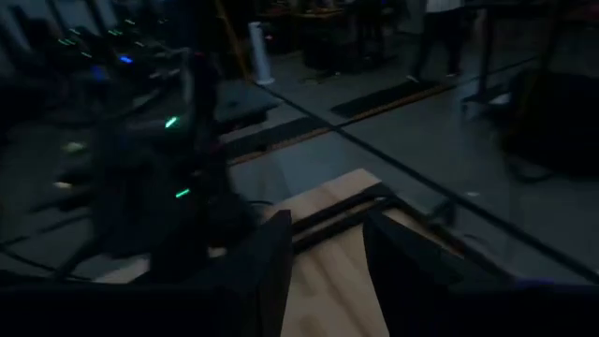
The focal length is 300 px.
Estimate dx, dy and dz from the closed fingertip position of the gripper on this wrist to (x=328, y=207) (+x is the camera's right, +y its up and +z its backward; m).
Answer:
(0.051, -0.069, -0.623)

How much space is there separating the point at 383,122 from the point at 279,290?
3121 millimetres

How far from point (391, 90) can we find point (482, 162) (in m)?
1.780

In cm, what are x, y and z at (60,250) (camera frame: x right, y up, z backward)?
(-168.0, -55.3, -209.9)

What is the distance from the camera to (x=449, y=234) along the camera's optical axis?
60.8 cm

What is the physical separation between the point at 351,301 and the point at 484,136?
8.242ft

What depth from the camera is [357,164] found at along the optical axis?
8.073 ft

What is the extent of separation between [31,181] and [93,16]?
2.053m

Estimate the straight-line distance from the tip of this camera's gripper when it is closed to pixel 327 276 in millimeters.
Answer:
505

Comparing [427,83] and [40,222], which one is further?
[427,83]

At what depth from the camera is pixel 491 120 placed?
2.738m

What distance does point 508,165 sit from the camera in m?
2.122

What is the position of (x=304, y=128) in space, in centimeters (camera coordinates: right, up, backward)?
(2.3, 43.6, -319.4)

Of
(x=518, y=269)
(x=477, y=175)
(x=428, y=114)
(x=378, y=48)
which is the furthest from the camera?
(x=378, y=48)

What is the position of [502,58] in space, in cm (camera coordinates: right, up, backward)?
(217.5, 122.1, -330.0)

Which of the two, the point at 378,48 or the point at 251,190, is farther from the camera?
the point at 378,48

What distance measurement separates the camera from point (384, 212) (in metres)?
0.703

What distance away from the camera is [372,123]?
3.069 metres

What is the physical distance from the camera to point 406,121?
2.991m

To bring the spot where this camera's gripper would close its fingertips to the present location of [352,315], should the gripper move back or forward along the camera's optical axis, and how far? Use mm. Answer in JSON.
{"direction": "forward", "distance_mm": 396}

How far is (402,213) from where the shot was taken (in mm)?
691

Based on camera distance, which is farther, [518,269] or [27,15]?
[27,15]

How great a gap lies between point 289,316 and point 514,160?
2270 mm

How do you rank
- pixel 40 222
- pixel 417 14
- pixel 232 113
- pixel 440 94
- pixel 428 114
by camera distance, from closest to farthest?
pixel 232 113 → pixel 40 222 → pixel 428 114 → pixel 440 94 → pixel 417 14

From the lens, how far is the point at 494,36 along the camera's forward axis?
2.680m

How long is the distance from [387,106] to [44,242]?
328.4 centimetres

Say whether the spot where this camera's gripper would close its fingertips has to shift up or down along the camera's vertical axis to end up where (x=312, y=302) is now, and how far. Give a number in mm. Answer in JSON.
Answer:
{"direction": "down", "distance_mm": 214}
